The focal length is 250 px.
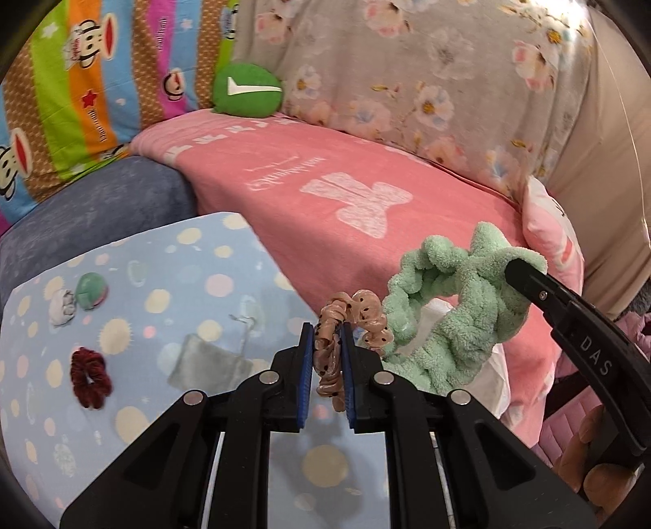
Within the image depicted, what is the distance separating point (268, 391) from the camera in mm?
69

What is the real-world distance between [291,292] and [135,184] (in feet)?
2.018

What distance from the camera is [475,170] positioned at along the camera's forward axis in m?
0.807

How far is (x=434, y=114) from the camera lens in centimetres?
75.6

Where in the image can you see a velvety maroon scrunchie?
[90,378]

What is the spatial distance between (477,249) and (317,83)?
3.529 ft

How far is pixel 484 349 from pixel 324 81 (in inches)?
44.45

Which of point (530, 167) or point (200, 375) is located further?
point (530, 167)

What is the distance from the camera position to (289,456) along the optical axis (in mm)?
216

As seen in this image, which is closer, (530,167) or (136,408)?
(136,408)

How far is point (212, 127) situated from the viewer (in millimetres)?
798

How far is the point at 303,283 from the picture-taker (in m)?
0.553

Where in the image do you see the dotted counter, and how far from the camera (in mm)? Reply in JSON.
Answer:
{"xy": [228, 260], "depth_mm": 412}

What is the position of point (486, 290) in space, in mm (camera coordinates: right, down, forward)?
(110, 18, 147)

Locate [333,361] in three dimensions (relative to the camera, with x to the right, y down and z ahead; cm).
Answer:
(0.3, 4.6, 11.3)

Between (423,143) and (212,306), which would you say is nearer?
(212,306)

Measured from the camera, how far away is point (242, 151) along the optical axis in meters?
0.665

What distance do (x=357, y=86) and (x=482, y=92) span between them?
499 mm

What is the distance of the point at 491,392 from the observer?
306 mm
